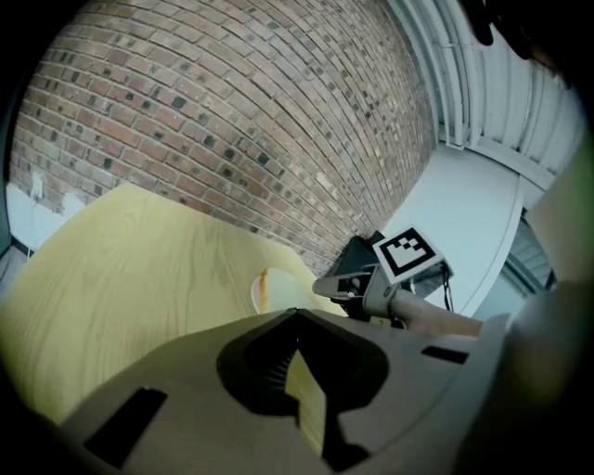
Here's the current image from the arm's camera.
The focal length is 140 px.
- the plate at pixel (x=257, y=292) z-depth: 24.4 centimeters.
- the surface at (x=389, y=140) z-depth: 77.5 centimeters.
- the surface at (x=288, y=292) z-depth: 31.0 centimeters.
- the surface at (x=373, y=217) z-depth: 118.1 centimeters.
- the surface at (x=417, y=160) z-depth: 105.8 centimeters.
